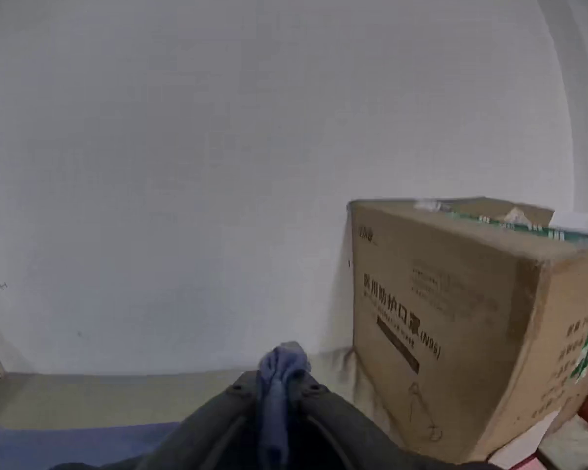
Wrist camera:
Q1. Looking at this photo, what's the depth of pixel (142, 219)?
A1. 70.6 cm

Q2. How far back from the lens is pixel (338, 89)?
A2. 73.5 cm

Q3. Tell me the distance from the viewpoint to pixel (54, 203).
A3. 63.7 cm

Q4. Could you work out the distance between pixel (265, 282) and pixel (142, 219)?
A4. 39.9 cm

Q5. depth of pixel (265, 282)
A5. 80.6 cm

Q6. Determine whether pixel (323, 277) is positioned at a distance of less than 50 cm from the camera. Reply YES or NO.
A6. NO

Q7. Judging from the image, how far is pixel (323, 277) from pixel (338, 89)?
A7. 55.9 cm

Q8. How far apart are pixel (94, 294) and pixel (54, 203) in real space, point to point?
A8. 31.5 cm

